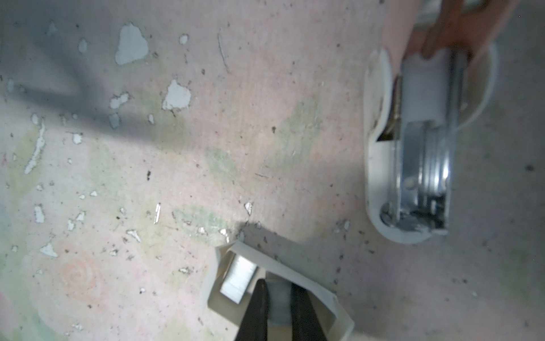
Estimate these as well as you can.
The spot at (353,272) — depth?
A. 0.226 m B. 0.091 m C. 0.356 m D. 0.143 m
B
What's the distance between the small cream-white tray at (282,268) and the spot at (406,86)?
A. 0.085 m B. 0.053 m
A
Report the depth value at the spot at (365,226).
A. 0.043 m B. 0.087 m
B
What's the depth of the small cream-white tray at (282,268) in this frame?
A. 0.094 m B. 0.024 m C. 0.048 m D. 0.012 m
A
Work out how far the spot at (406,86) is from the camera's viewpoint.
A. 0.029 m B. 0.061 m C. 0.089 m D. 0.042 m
B
